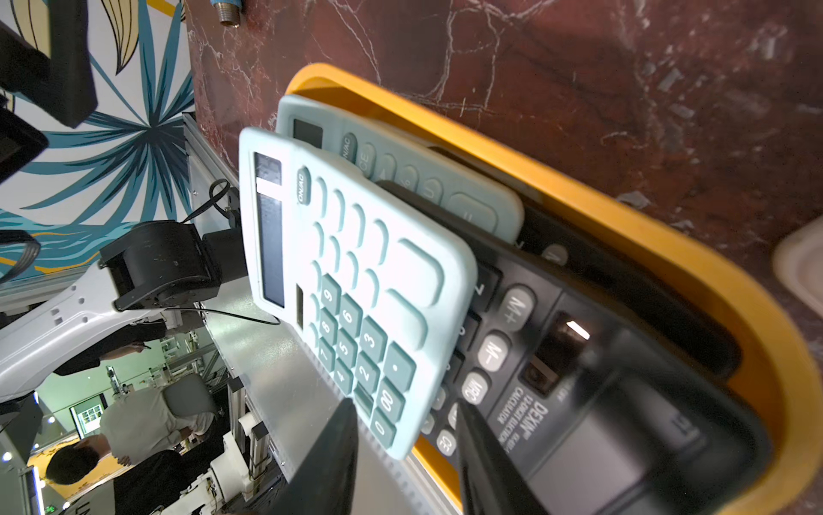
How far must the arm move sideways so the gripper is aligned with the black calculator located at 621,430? Right by 66 mm
